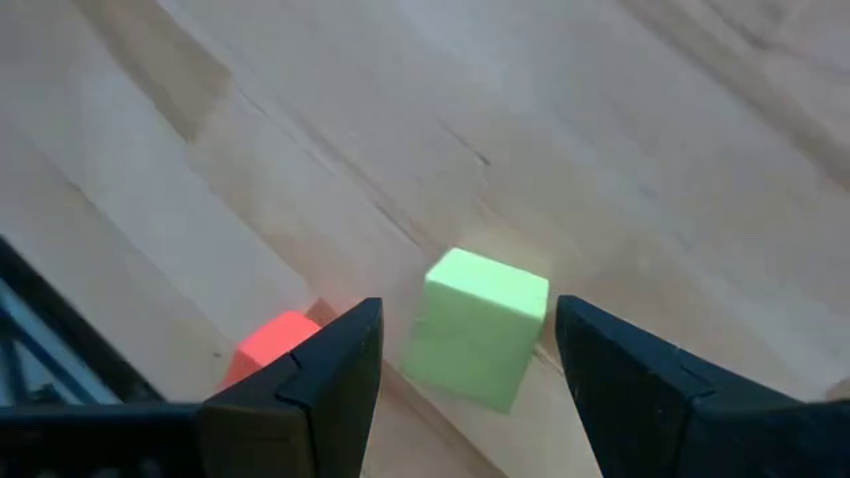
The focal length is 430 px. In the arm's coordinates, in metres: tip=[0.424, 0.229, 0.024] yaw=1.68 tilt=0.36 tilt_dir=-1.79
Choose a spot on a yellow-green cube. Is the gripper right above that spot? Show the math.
Yellow-green cube: pixel (474, 327)
Spot straight below the gripper: (474, 312)
Offset right in the image: about 0.003 m
Offset up in the image: about 0.001 m
Image right, in the arm's axes = (cos(yaw), sin(yaw)) = (cos(1.68), sin(1.68)) = (-0.109, 0.994)
Image up, in the arm's axes = (-sin(yaw), cos(yaw)) = (-0.994, -0.109)
Move = offset right * image right + offset up * image up = 0.003 * (-0.109, 0.994) + 0.001 * (-0.994, -0.109) = (-0.001, 0.003) m
Target = tip + move = (0.424, 0.229) + (-0.001, 0.003) = (0.423, 0.232) m
Distance to move = sqrt((-0.001)^2 + 0.003^2) = 0.003 m
Lined up (within 0.02 m)? 0.003 < 0.02, so yes
